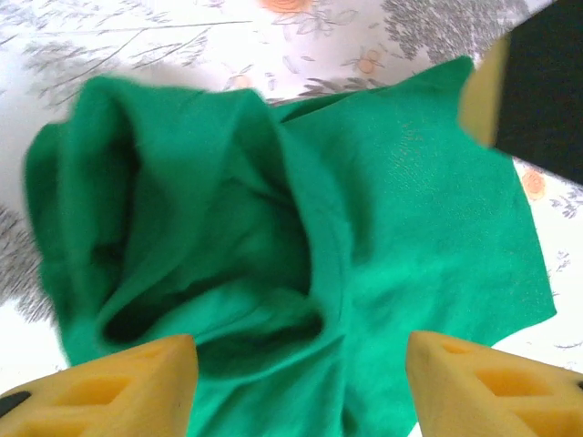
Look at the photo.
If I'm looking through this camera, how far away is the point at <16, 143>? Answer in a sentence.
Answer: The camera sees the point at <16, 143> at a depth of 17.2 centimetres.
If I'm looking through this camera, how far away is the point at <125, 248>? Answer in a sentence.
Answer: The camera sees the point at <125, 248> at a depth of 15.0 centimetres.
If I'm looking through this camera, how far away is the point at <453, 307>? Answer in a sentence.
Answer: The camera sees the point at <453, 307> at a depth of 19.4 centimetres.
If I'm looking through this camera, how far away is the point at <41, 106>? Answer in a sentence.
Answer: The camera sees the point at <41, 106> at a depth of 17.8 centimetres.
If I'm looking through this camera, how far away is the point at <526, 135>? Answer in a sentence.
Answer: The camera sees the point at <526, 135> at a depth of 10.3 centimetres.
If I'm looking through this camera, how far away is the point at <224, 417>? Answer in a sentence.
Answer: The camera sees the point at <224, 417> at a depth of 15.2 centimetres.
